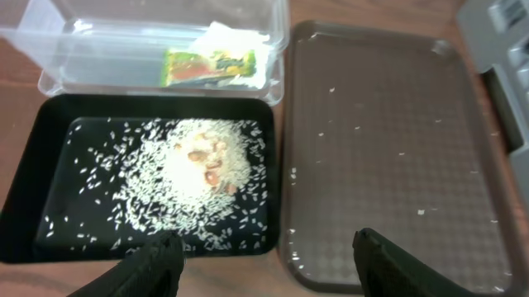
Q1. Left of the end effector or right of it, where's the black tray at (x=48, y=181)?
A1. left

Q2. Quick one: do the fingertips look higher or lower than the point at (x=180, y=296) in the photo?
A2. higher

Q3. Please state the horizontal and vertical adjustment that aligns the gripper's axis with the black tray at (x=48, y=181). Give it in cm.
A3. 24.8 centimeters to the left, then 9.4 centimeters down

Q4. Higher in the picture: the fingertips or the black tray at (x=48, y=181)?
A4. the black tray at (x=48, y=181)

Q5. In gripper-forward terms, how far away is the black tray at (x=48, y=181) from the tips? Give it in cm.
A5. ~18.3 centimeters

